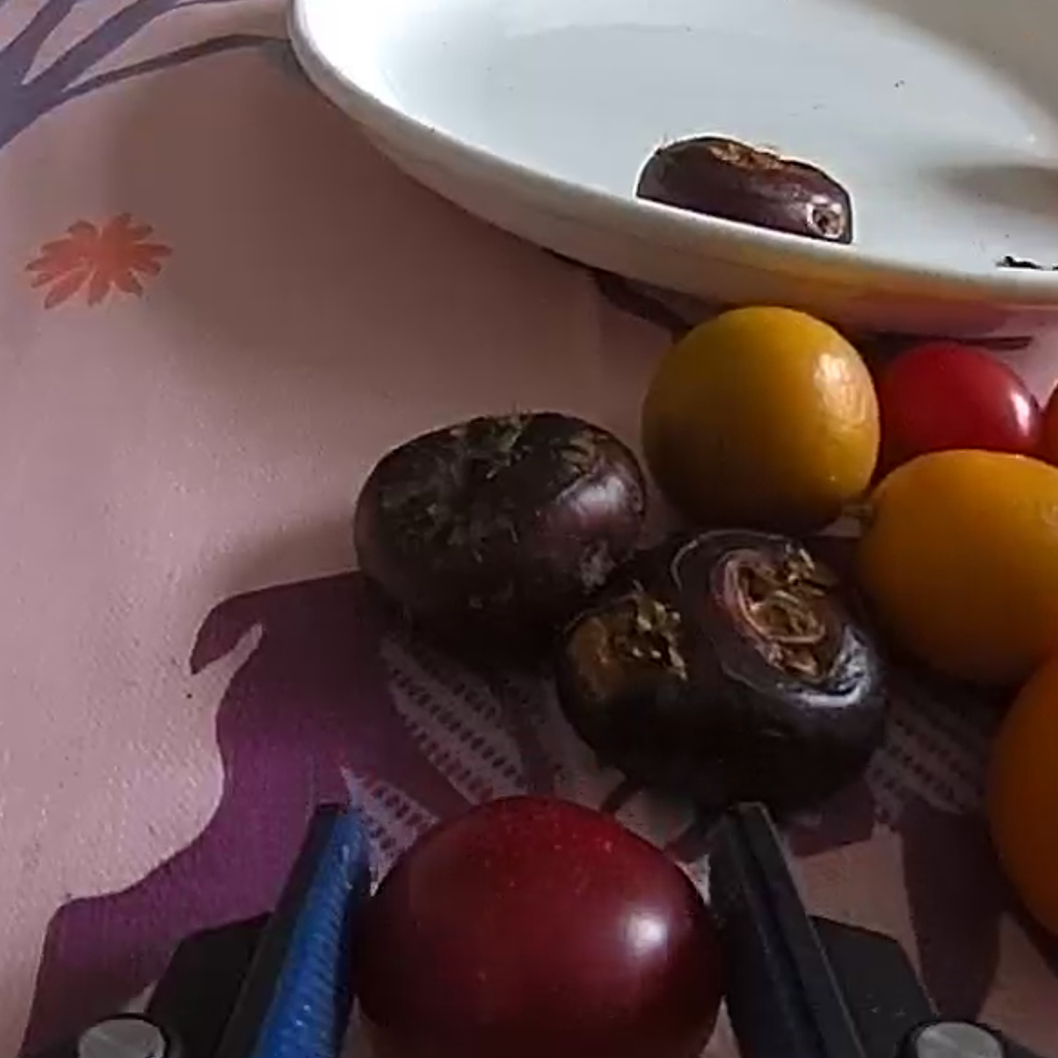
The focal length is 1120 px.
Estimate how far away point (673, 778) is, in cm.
14.1
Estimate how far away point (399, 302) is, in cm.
21.6
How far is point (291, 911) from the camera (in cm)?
9.9
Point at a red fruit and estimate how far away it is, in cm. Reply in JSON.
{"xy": [535, 948], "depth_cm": 9.9}
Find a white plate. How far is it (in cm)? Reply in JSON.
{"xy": [515, 37], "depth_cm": 29.3}
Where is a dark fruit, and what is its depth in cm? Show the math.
Position in the image: (728, 677)
Edges: (644, 557), (803, 806)
Apparent size = sqrt((803 - 644)^2 + (806 - 557)^2) = 295 px
True size: about 3.9 cm
Depth = focal length * true size / apparent size = 1120 * 3.9 / 295 = 14.8 cm
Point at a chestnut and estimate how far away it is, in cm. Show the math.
Position in the image: (484, 529)
Edges: (403, 615), (590, 422)
Apparent size = sqrt((590 - 403)^2 + (615 - 422)^2) = 269 px
True size: about 3.9 cm
Depth = focal length * true size / apparent size = 1120 * 3.9 / 269 = 16.2 cm
